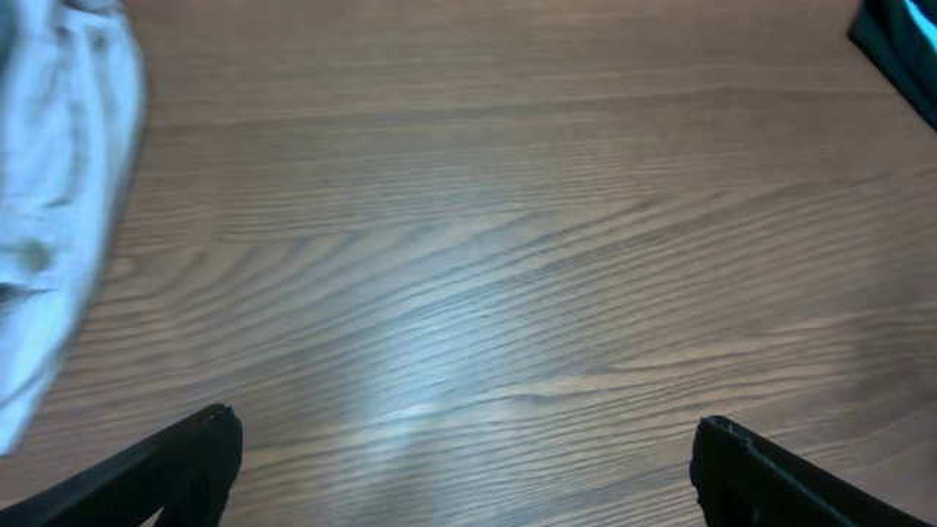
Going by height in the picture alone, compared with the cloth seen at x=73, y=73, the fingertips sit lower.
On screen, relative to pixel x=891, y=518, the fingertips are higher.
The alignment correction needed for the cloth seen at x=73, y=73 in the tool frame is 0.225 meters to the left and 0.052 meters up.
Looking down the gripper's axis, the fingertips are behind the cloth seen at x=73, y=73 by 0.217 meters.
